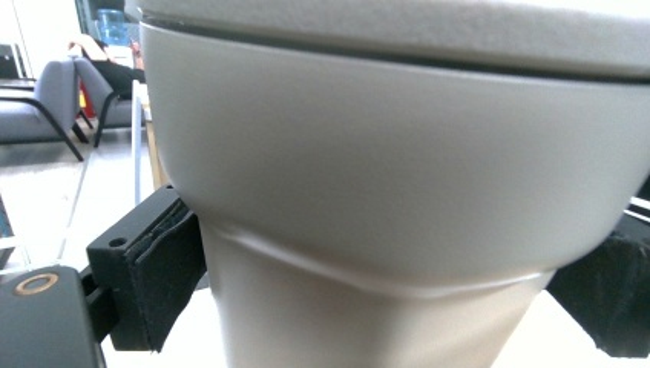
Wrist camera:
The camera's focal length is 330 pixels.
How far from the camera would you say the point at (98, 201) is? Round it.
around 2.1 meters
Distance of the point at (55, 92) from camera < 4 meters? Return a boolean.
true
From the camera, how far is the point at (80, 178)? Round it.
around 2.4 meters
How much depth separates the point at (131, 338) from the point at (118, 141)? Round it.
around 3.1 meters
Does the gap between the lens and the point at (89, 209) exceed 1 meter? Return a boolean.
true
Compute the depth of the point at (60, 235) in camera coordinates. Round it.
around 1.7 meters
